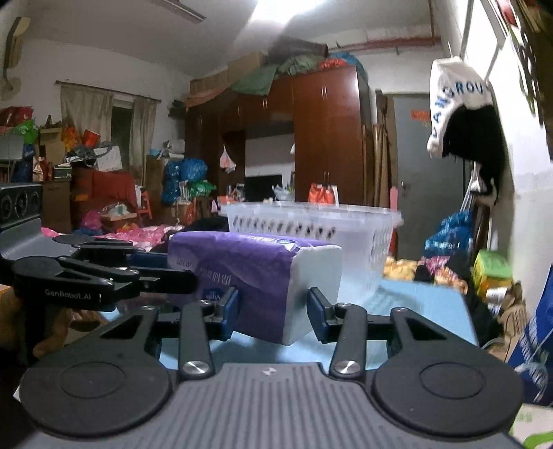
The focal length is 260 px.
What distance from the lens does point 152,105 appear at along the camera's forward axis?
11.620 feet

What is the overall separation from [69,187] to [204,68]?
9.842 ft

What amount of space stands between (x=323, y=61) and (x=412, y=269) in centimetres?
251.7

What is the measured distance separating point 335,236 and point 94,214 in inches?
122.03

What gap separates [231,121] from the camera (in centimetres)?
324.8

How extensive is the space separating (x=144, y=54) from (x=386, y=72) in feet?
11.991

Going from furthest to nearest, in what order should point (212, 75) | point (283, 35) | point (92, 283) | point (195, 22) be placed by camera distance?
point (212, 75), point (283, 35), point (195, 22), point (92, 283)

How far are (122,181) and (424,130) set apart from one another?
368.7 centimetres

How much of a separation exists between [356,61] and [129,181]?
3.291 metres

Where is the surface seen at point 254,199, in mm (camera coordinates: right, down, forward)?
(-254, -409, 3398)

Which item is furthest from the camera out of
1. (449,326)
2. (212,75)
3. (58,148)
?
(212,75)

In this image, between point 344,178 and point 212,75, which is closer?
point 344,178

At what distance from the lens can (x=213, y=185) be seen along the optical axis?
3.438 m

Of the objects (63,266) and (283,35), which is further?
(283,35)

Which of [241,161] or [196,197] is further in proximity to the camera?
[241,161]

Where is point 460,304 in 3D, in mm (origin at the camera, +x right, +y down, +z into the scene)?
(295, 117, 317)

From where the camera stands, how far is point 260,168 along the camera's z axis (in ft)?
11.972

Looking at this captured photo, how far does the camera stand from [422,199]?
94.62 inches

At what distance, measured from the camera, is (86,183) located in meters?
2.473

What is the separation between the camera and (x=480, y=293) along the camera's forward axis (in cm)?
83.4

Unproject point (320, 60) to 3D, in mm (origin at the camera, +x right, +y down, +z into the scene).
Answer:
(556, -2005, 2533)

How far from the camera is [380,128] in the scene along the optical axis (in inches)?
104.49

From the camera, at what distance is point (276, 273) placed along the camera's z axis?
13.6 centimetres
